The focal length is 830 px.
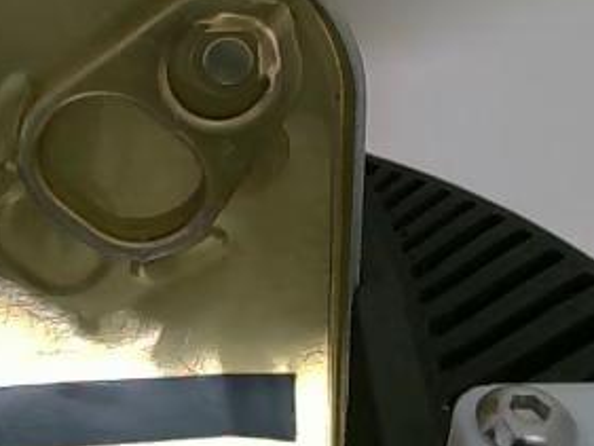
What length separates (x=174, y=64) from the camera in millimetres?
81

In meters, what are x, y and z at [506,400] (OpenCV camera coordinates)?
(0.016, 0.014, 0.070)

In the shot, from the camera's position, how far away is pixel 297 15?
81 mm

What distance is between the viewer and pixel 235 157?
85 millimetres

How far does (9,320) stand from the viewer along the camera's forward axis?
88mm

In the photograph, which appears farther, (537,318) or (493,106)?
(493,106)

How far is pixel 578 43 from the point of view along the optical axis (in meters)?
0.17

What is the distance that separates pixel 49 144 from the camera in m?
0.08

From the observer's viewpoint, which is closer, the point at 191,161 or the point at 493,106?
the point at 191,161

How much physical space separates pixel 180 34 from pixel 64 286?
30 mm

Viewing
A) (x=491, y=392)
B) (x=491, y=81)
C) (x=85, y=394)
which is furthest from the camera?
(x=491, y=81)

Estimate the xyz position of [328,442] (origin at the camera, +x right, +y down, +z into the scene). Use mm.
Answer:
(3, 24, 98)

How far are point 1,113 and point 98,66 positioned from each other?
0.01 m

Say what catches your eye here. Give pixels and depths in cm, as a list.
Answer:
- tin [125, 316]: 9.0 cm

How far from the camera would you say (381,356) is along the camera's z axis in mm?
82

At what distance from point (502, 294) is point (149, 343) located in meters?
0.04

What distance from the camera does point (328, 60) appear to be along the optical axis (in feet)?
0.27
